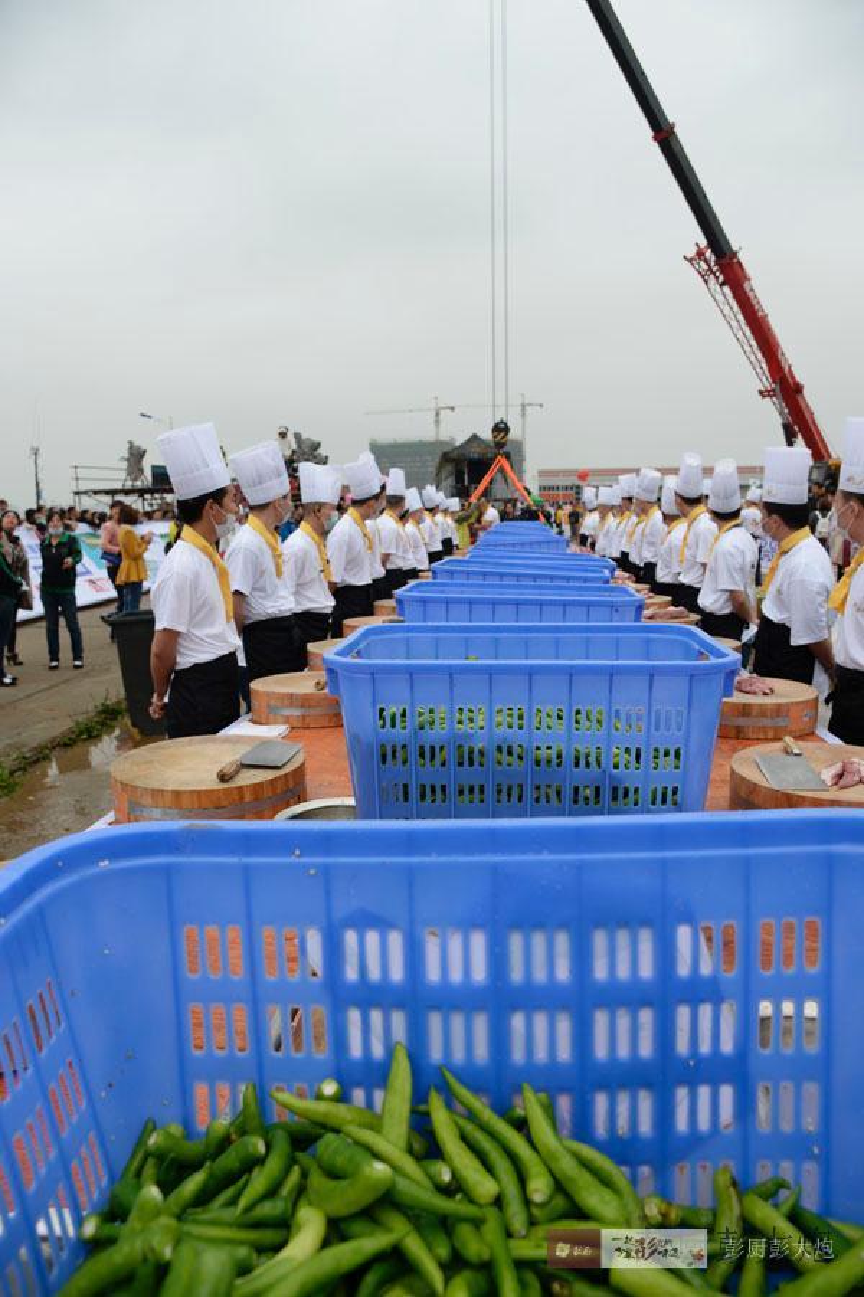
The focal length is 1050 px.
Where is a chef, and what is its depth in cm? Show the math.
Position in the image: (196, 593)
Edge pixels: (190, 734), (199, 423)
Span in pixels = √((199 - 190)² + (734 - 423)²) = 311 px
Actual span ≈ 117.7 cm
Depth = focal length · actual span / span in pixels = 1050 · 117.7 / 311 = 397.4 cm
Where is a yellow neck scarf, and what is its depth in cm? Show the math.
Position in the image: (216, 565)
Edge pixels: (190, 527), (232, 621)
Span in pixels = √((232 - 190)² + (621 - 527)²) = 103 px
Actual span ≈ 37.6 cm
Depth = focal length · actual span / span in pixels = 1050 · 37.6 / 103 = 383.3 cm
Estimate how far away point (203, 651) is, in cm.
393.6
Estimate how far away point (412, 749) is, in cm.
262.5
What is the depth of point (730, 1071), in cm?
192.4
